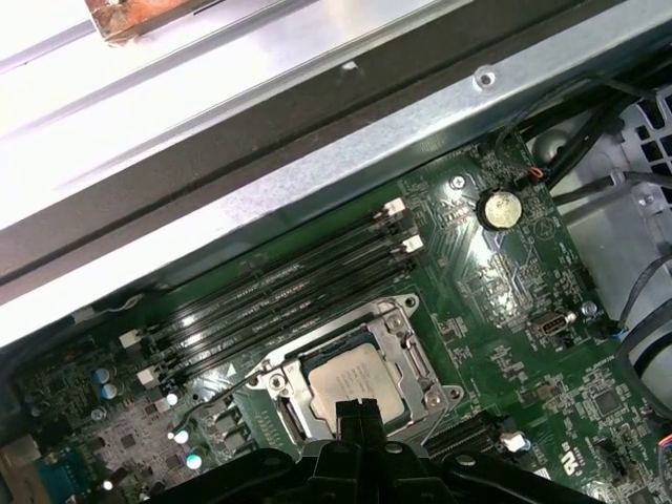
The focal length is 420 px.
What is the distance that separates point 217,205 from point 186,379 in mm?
174

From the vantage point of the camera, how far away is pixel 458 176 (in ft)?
0.740

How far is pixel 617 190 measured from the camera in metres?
0.243

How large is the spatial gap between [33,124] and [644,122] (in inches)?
13.61

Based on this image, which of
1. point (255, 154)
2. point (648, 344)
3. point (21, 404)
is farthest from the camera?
point (648, 344)

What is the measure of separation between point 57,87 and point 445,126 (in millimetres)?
258

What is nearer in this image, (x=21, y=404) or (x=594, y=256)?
(x=21, y=404)

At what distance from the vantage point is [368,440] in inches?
4.76

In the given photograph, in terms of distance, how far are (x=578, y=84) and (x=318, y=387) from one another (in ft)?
0.686

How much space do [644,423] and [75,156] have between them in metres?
0.359

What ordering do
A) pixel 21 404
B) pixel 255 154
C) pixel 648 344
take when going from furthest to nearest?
1. pixel 648 344
2. pixel 21 404
3. pixel 255 154

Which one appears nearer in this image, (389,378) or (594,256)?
(389,378)

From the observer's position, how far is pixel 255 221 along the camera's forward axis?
0.077m

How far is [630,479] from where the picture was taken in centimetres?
22.9

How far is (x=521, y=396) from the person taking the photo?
227 millimetres

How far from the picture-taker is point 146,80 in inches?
9.58

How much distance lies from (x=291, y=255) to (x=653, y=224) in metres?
0.212

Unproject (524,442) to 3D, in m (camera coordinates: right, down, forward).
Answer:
(0.097, 0.094, 0.209)

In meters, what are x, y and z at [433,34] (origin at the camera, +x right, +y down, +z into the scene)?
(0.018, -0.040, 0.074)

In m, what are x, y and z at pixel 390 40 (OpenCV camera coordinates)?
(0.010, -0.038, 0.073)

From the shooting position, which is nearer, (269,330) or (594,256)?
(269,330)

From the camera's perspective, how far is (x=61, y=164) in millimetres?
242

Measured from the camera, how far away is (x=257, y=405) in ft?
0.731
